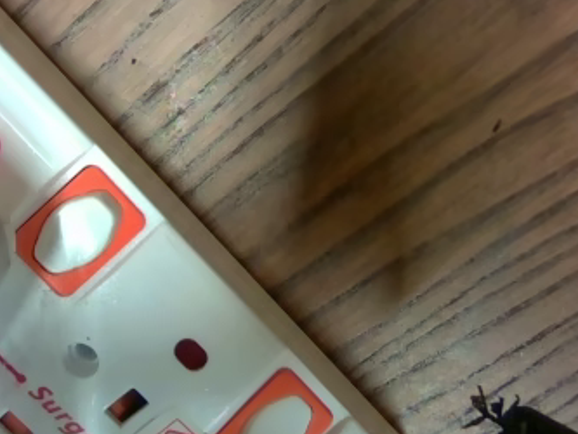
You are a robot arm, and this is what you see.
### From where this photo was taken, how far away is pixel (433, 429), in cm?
Looks like 13.7 cm.

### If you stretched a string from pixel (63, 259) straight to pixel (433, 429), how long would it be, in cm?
My estimate is 9.5 cm.

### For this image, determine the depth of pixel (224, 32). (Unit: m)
It's about 0.115 m away.

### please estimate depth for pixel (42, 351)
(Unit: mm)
It's about 104 mm away.

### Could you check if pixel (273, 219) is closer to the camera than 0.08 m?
No.

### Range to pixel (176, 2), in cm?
Around 11.3 cm.

